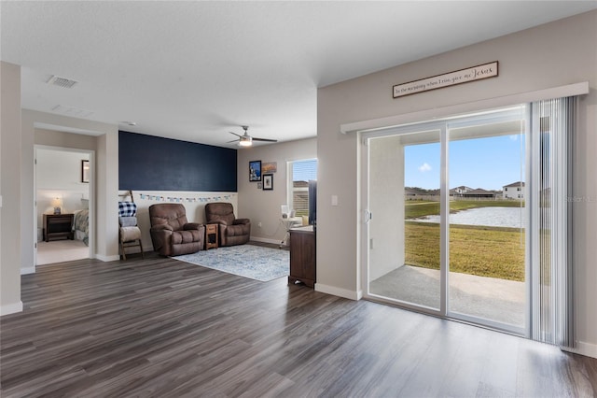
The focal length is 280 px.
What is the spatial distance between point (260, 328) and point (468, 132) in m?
2.75

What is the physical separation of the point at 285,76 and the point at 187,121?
2843 millimetres

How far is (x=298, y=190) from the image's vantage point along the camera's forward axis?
737cm

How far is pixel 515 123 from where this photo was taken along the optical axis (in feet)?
8.50

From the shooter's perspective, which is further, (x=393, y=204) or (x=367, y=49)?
(x=393, y=204)

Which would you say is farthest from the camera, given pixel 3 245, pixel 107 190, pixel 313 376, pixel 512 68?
pixel 107 190

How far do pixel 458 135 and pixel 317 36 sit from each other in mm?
1676

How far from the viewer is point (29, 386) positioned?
182cm

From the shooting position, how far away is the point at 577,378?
1.87 m

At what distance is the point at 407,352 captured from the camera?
2199mm

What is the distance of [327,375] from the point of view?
1937mm

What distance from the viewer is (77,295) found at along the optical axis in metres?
3.49

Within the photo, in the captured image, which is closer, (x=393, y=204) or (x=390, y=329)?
(x=390, y=329)

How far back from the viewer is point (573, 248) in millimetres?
2189

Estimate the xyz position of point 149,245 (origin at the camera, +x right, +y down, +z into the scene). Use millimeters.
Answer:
(-3455, 1072, 6609)

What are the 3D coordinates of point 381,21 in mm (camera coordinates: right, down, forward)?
(659, -1418, 2271)

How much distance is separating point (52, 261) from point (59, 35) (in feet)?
14.8

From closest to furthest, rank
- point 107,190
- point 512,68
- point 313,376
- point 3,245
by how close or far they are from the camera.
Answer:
point 313,376 < point 512,68 < point 3,245 < point 107,190

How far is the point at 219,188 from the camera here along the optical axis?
8.05 metres

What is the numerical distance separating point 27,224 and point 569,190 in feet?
22.7

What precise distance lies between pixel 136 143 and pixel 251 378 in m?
6.05

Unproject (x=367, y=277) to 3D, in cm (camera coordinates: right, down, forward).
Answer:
(83, 94, 340)

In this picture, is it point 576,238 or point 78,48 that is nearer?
point 576,238
